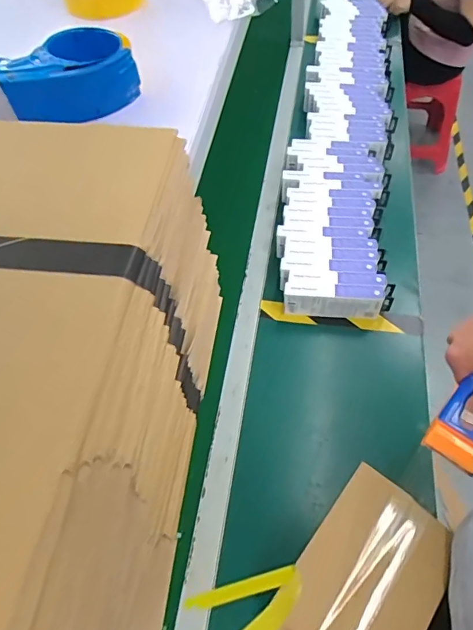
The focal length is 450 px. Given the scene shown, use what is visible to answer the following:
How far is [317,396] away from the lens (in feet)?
2.560

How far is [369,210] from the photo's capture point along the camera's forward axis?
2.907 feet

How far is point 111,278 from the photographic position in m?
0.162

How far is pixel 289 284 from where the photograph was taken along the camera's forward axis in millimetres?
805

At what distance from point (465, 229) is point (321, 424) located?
166.9cm

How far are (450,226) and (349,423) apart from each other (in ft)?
5.342

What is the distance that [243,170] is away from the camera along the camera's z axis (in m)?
1.585

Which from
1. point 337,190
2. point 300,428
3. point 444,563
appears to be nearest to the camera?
point 444,563

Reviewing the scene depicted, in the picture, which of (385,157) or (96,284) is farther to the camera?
(385,157)

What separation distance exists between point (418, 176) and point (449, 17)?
0.781 m

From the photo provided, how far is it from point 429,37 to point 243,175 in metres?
0.834

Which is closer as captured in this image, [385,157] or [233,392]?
[233,392]

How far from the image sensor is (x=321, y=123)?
104.2 cm

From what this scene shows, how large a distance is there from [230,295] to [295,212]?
719 mm

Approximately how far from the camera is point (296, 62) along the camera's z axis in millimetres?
1302

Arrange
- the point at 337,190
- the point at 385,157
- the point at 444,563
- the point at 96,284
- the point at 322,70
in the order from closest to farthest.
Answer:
the point at 96,284, the point at 444,563, the point at 337,190, the point at 385,157, the point at 322,70

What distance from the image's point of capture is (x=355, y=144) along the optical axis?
0.995 metres

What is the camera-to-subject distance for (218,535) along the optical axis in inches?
26.61

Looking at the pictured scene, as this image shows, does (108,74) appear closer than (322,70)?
Yes

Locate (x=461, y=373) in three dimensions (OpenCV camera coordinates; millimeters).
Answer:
(231, 59, 459)

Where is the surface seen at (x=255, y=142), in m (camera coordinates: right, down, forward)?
(0.068, -0.613, 1.550)

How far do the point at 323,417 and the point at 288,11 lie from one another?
1.244 m

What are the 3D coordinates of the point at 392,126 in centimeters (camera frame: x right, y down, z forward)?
(38.6, -46.3, 105.2)
